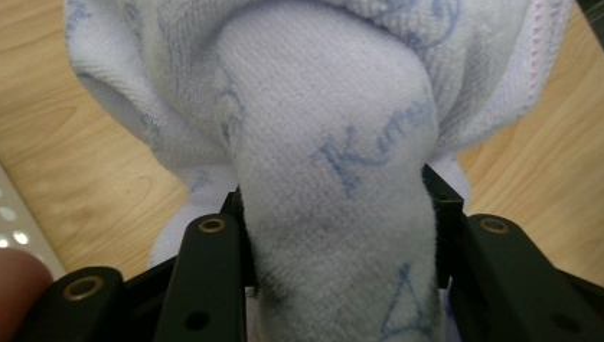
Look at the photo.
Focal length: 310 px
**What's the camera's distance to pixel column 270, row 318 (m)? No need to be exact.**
0.07 m.

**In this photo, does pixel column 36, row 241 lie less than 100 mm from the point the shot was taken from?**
No.

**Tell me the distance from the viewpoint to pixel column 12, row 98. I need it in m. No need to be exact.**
0.19 m.

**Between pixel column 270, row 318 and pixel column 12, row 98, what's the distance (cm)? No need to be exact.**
22 cm.

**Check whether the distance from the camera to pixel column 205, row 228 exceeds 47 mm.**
Yes.

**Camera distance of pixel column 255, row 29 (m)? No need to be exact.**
0.07 m.

